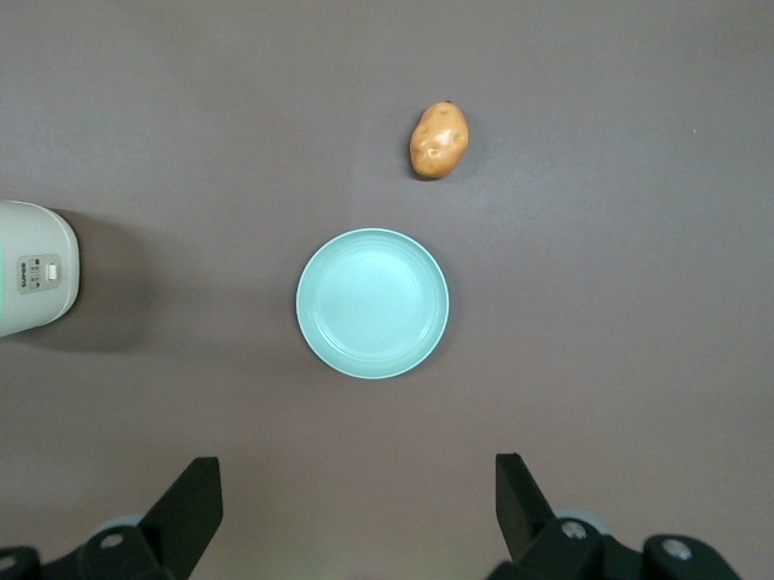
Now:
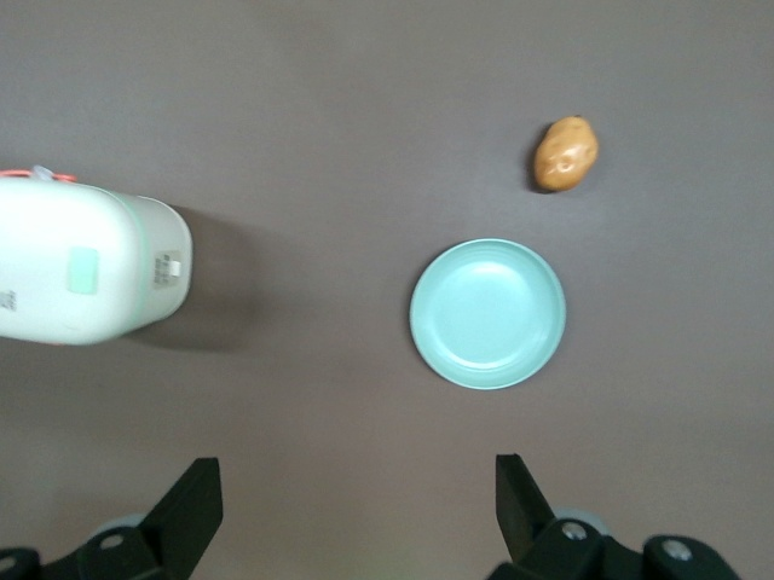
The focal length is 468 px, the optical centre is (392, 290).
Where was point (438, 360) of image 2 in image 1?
[329, 352]
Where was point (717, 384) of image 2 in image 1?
[612, 364]
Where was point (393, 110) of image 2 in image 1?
[269, 104]
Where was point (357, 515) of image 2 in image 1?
[263, 508]
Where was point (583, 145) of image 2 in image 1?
[452, 130]
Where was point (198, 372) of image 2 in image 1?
[96, 373]
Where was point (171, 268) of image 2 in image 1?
[44, 272]
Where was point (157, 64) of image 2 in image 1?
[30, 67]
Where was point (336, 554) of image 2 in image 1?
[246, 547]
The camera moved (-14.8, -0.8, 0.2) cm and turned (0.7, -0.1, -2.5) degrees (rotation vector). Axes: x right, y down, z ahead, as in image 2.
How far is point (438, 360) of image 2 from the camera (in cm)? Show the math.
Match in image 1: (329, 352)
Lens distortion: small
Without the rotation = (329, 352) rotated by (-0.7, 0.1, 2.5) degrees = (327, 355)
Parallax in x = 327 − 438 = -111 px
Pixels from centre = 327 − 392 = -65 px
Depth = (focal length × move right − pixels from centre × move ahead) / parallax = (468 × (-14.8) − (-65) × 0.2) / (-111) = (-6926.4 − (-13)) / (-111) = -6913.4 / (-111) = 62.3 cm
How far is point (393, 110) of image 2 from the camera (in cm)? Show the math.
Match in image 1: (269, 104)
Lens distortion: small
Without the rotation = (269, 104) rotated by (-0.7, 0.1, 2.5) degrees = (279, 106)
Parallax in x = 279 − 393 = -114 px
Pixels from centre = 279 − 392 = -113 px
Depth = (focal length × move right − pixels from centre × move ahead) / parallax = (468 × (-14.8) − (-113) × 0.2) / (-114) = (-6926.4 − (-22.6)) / (-114) = -6903.8 / (-114) = 60.6 cm
